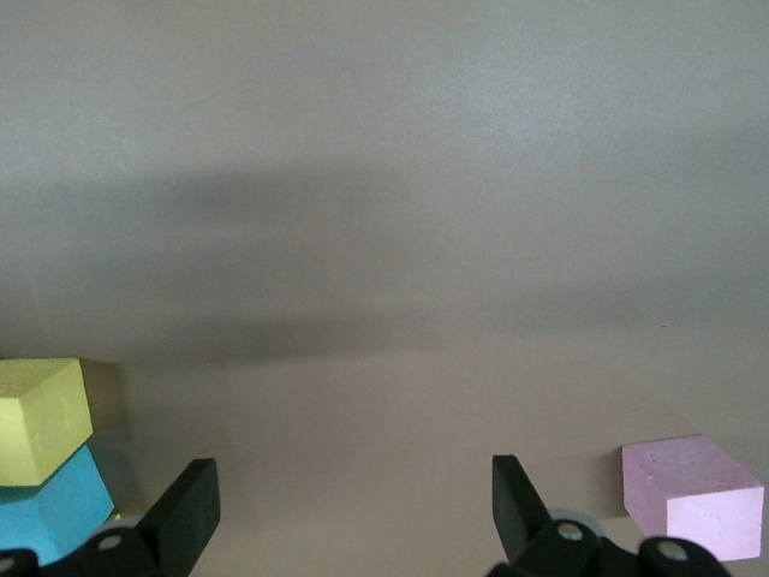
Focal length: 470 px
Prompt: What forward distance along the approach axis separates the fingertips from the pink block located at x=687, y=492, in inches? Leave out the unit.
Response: 5.1

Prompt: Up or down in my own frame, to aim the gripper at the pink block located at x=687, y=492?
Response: down

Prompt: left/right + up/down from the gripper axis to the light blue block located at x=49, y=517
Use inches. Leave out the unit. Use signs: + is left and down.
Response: +8.4, +4.3

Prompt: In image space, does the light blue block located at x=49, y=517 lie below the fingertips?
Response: yes

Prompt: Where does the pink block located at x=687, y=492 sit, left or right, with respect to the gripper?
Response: right

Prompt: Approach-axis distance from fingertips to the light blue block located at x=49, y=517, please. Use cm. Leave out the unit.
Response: 13.6

